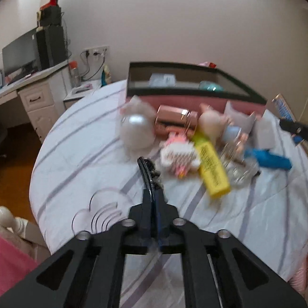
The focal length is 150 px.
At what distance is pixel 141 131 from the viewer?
0.165 metres

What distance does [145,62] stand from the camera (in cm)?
35.2

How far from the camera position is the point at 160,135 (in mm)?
191

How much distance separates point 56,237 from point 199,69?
49.5 cm

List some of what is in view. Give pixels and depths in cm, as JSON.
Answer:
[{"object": "black hair clip", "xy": [147, 172], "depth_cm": 13.4}]

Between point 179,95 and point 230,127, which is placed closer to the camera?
point 230,127

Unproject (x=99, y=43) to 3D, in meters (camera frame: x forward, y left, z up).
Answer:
(0.976, 0.486, 1.011)

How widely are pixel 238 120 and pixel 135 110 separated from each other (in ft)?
0.486

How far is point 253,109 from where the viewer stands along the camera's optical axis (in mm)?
229

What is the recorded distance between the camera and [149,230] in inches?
2.94

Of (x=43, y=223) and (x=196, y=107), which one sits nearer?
(x=43, y=223)

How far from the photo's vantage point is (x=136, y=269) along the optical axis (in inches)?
3.46

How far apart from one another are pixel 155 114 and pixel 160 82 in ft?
0.449

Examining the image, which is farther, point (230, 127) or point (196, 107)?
point (196, 107)

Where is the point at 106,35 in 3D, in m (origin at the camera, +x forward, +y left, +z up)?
(0.931, 0.414, 1.066)

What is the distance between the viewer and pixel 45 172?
0.487 feet

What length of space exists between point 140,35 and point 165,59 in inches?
13.62

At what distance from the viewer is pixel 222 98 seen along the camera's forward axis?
210mm
